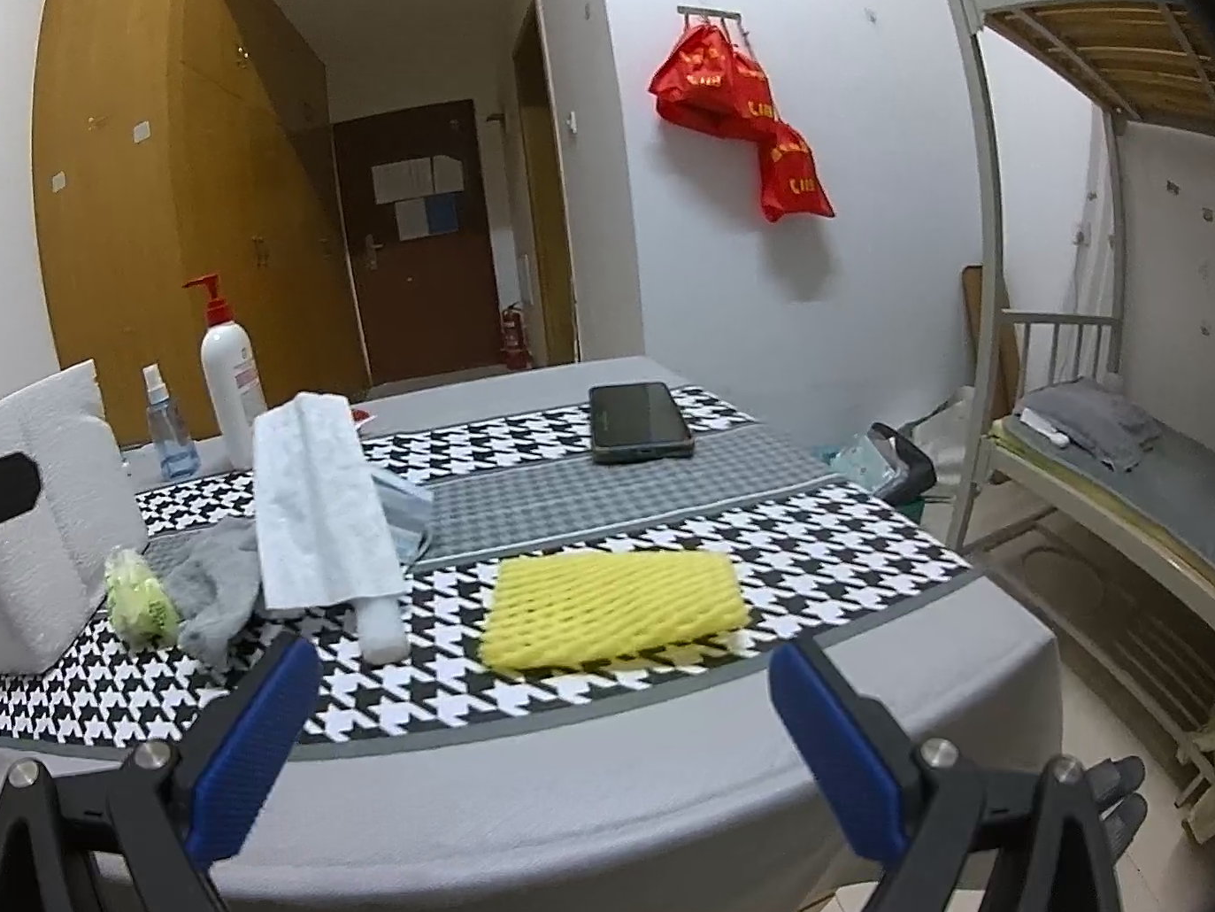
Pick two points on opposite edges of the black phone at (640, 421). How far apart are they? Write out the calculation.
Actual span ≈ 7.7 cm
Edge pixels: (591, 425), (683, 419)
Span in the image = √((683 − 591)² + (425 − 419)²) = 92 px
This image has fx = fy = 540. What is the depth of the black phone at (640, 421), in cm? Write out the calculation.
Depth = focal length × actual span ÷ span in the image = 540 × 7.7 ÷ 92 = 45.2 cm
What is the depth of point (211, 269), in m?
1.427
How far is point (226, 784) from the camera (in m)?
0.065
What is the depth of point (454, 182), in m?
3.474
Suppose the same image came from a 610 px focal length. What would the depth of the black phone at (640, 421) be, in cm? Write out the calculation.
Depth = focal length × actual span ÷ span in the image = 610 × 7.7 ÷ 92 = 51.1 cm
